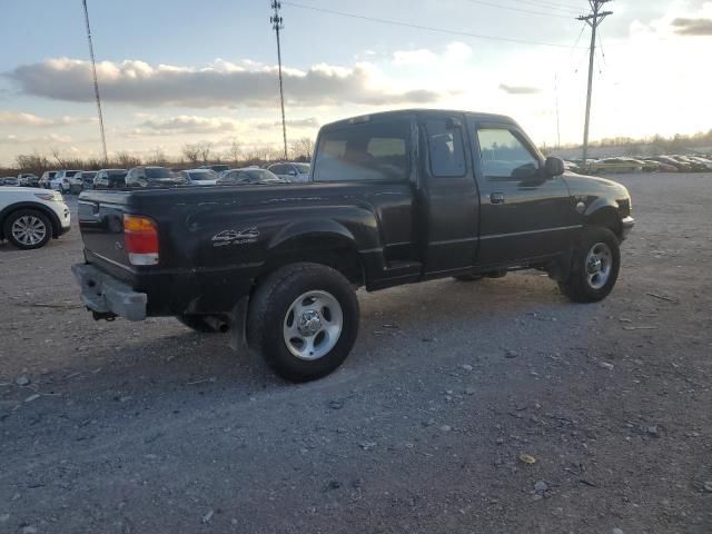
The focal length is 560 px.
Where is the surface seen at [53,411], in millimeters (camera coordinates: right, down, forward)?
(-2067, 986, 3814)

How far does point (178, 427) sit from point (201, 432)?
0.18 metres

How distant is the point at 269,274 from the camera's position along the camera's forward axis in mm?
4113

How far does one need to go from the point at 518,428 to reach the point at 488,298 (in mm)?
3246

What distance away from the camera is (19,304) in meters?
6.71

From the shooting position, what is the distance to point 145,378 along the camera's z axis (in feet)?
14.3

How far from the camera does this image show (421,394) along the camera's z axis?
3.97 metres

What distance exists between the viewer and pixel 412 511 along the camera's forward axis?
2676 mm

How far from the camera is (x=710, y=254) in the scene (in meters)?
9.01

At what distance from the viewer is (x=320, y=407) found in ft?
12.5

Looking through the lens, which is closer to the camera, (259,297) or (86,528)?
(86,528)

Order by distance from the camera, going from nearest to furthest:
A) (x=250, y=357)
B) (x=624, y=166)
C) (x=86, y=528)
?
(x=86, y=528) < (x=250, y=357) < (x=624, y=166)

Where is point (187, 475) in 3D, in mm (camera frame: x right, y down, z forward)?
(-913, 1129, 3018)

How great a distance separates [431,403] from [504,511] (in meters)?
1.20

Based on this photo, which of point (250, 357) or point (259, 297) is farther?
point (250, 357)

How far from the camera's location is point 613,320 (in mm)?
5598

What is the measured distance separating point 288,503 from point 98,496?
977 mm

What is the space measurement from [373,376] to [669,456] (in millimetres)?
2025

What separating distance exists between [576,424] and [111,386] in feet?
10.8

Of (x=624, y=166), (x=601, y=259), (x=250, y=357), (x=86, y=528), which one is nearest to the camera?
(x=86, y=528)

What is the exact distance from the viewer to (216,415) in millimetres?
3729

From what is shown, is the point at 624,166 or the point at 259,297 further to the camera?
the point at 624,166

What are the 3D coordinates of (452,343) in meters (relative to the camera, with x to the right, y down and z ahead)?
(0.87, 0.69, 5.05)
